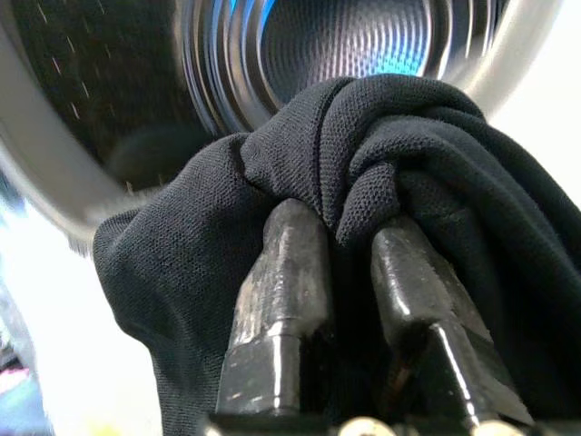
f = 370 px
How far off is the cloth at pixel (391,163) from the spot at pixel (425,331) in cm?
roughly 3.3 cm
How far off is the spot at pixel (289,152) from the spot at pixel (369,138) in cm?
roughly 1.8 cm
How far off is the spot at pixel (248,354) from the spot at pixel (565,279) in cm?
roughly 6.3 cm
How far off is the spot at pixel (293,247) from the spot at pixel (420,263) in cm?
roughly 2.3 cm
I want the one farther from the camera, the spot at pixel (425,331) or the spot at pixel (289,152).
the spot at pixel (289,152)
